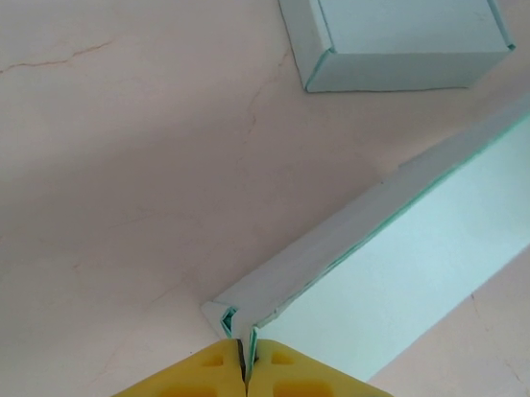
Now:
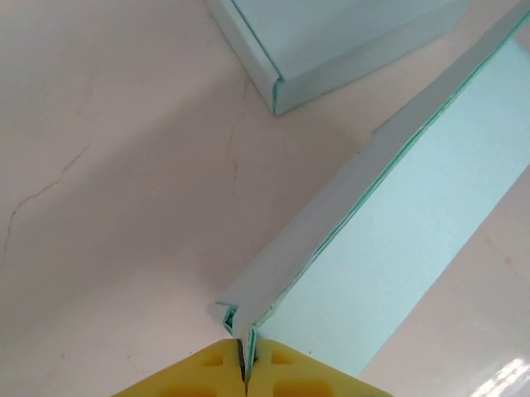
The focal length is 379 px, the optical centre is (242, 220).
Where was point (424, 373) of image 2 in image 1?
[377, 380]
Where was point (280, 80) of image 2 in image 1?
[332, 50]
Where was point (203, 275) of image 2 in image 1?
[186, 211]
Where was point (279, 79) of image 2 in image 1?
[331, 49]
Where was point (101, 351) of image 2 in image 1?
[43, 251]
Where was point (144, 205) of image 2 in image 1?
[148, 120]
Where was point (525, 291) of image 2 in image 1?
[481, 330]
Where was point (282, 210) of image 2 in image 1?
[286, 178]
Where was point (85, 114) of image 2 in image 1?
[117, 12]
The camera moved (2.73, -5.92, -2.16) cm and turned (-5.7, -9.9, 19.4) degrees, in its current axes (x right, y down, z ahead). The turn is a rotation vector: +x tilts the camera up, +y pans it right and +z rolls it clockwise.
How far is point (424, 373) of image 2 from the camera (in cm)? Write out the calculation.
Same point in image 1: (377, 380)
Lens distortion: small
Without the rotation = (377, 380) rotated by (5.7, 9.9, -19.4) degrees = (493, 283)
Shift in y = 283 − 373 = -90 px
Pixels from centre = 283 − 220 = 63 px
Depth = (focal length × move down − pixels from centre × move ahead) / shift = (379 × (-5.92) − 63 × (-2.16)) / (-90) = (-2243.68 − (-136.08)) / (-90) = -2107.6 / (-90) = 23.4 cm
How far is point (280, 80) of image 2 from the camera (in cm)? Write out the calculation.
Same point in image 1: (332, 50)
Lens distortion: small
Without the rotation = (332, 50) rotated by (5.7, 9.9, -19.4) degrees = (334, -41)
Shift in y = -41 − 80 = -121 px
Pixels from centre = -41 − 220 = -261 px
Depth = (focal length × move down − pixels from centre × move ahead) / shift = (379 × (-5.92) − (-261) × (-2.16)) / (-121) = (-2243.68 − 563.76) / (-121) = -2807.44 / (-121) = 23.2 cm
